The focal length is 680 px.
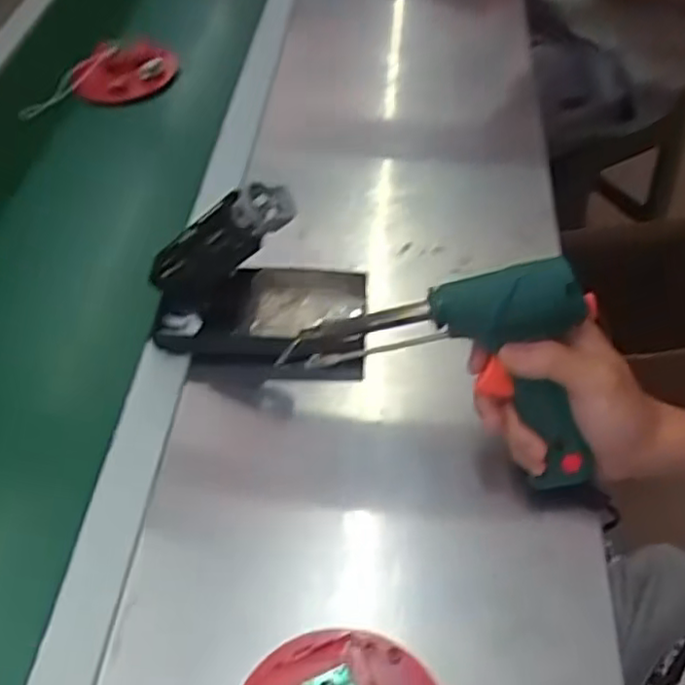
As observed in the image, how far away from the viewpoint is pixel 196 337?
52.1 cm

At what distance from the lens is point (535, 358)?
0.405 metres

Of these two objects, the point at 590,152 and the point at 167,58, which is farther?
the point at 590,152

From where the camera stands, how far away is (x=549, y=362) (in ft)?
1.323

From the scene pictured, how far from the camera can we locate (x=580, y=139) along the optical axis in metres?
1.114

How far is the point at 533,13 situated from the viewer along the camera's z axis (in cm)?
93.4

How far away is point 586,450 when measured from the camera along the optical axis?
16.72 inches

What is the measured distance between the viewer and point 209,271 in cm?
50.0

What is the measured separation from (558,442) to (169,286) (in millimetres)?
300

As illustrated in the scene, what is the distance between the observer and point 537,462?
42.2 centimetres

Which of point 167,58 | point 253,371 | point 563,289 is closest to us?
point 563,289

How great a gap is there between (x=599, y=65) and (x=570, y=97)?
0.219ft

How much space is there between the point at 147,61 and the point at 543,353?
689 millimetres

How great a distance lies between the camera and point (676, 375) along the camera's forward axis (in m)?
1.033

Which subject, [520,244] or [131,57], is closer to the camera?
[520,244]

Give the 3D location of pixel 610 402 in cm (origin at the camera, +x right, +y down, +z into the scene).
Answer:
(15.9, 3.6, 40.2)

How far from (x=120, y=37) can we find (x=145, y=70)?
4.9 centimetres

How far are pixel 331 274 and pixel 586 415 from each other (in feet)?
0.773

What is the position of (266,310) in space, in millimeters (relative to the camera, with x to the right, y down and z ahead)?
(-61, -25, 544)

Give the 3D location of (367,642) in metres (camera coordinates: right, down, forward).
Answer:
(0.014, 0.173, 0.390)

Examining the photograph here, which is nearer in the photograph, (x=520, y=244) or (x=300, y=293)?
(x=300, y=293)

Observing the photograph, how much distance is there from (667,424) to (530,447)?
0.281ft

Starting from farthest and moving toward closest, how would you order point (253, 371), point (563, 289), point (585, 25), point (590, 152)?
point (590, 152) > point (585, 25) > point (253, 371) > point (563, 289)
